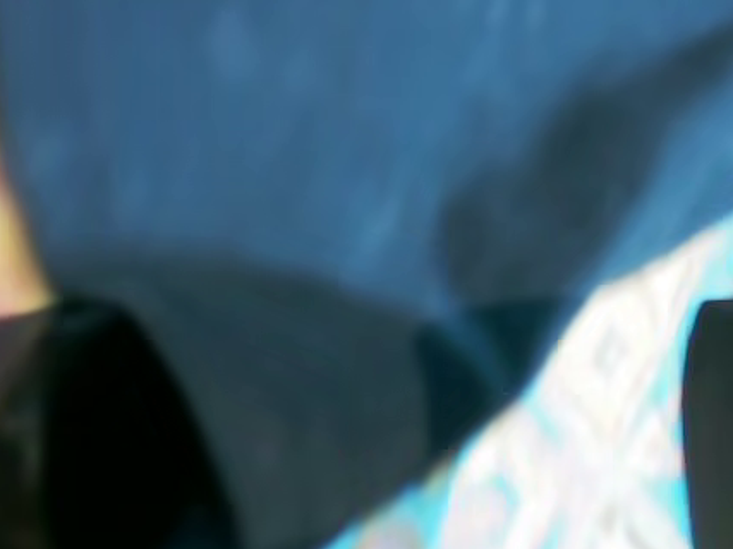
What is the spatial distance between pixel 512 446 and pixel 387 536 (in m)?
0.029

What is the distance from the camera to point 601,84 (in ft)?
0.556

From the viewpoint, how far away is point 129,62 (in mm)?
114

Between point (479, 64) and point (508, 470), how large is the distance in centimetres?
6.6

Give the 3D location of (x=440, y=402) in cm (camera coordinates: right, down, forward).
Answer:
(1.2, 2.0, 14.2)

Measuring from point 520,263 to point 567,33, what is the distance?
0.135 feet

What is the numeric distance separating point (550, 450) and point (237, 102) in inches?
3.18

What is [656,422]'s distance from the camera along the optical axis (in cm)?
18.3

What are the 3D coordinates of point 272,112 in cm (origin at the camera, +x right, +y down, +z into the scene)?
(-1.2, -2.0, 12.7)

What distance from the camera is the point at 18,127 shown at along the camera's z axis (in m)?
0.104

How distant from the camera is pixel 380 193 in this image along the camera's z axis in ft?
0.455

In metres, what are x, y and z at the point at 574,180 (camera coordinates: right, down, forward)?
(0.036, -0.016, 0.163)

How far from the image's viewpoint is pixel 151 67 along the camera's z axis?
0.115 m

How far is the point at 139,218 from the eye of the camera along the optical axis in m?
0.113

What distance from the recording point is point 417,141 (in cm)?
14.3

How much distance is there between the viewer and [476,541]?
0.151 metres
